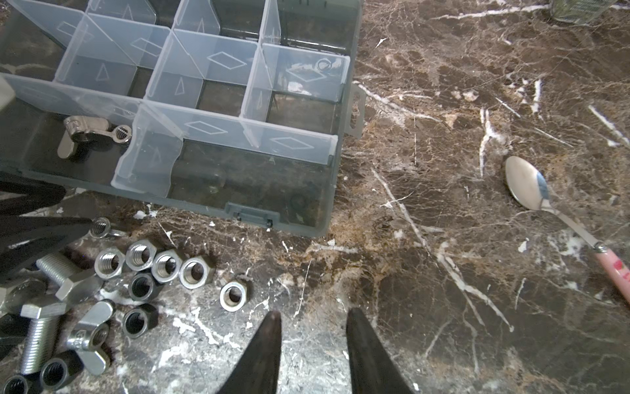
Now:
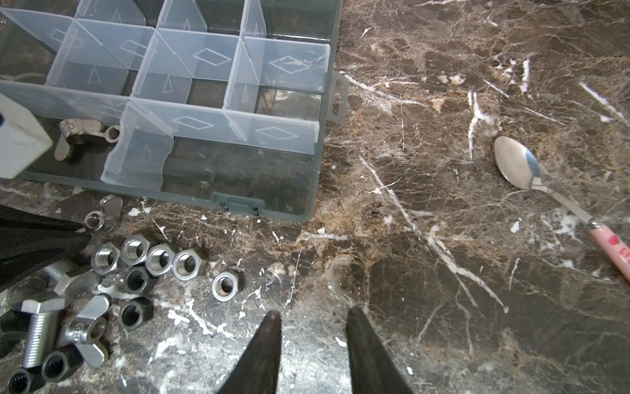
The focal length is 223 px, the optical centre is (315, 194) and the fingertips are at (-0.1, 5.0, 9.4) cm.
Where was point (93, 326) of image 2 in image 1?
[95, 333]
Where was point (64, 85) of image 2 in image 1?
[73, 81]
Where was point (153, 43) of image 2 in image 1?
[168, 44]
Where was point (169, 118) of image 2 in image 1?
[182, 122]
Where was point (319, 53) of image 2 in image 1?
[338, 64]
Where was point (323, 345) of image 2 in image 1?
[330, 359]
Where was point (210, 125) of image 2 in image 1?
[223, 131]
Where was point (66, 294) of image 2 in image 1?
[68, 299]
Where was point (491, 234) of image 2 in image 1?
[498, 252]
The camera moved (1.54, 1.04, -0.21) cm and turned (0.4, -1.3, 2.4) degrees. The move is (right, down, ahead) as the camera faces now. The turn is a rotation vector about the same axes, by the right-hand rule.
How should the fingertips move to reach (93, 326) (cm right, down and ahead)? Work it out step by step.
Same point in image 1: (95, 333)
Lens distortion: small
Corrected for the turn = (95, 333) rotated by (-0.4, 1.3, -2.4) degrees = (110, 341)
Shift in x = 110 - 93 = 17 px
Pixels from centre = 110 - 315 = -205 px
Depth = (focal length · move right - pixels from centre · move ahead) / shift = (223 · 1.54 - (-205) · (-0.21)) / 17 = (343.42 - 43.05) / 17 = 300.37 / 17 = 17.7 cm
Right of the camera ≈ -17.8 cm
Down from the camera ≈ 9.9 cm
Offset = (right, down, depth) - fingertips = (-17.8, 9.9, 17.7) - (-0.1, 5.0, 9.4) = (-17.7, 4.9, 8.3) cm
Between the fingers? no
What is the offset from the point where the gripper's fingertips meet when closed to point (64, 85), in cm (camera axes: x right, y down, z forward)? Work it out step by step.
Same point in image 1: (73, 81)
Lens distortion: small
Corrected for the turn = (73, 81) rotated by (-0.4, 1.3, -2.4) degrees = (80, 95)
Shift in x = 80 - 64 = 16 px
Pixels from centre = 80 - 315 = -235 px
Depth = (focal length · move right - pixels from centre · move ahead) / shift = (223 · 1.54 - (-235) · (-0.21)) / 16 = (343.42 - 49.35) / 16 = 294.07 / 16 = 18.4 cm
Right of the camera ≈ -20.8 cm
Down from the camera ≈ -8.5 cm
Offset = (right, down, depth) - fingertips = (-20.8, -8.5, 18.4) - (-0.1, 5.0, 9.4) = (-20.7, -13.5, 9.0) cm
Between the fingers? no
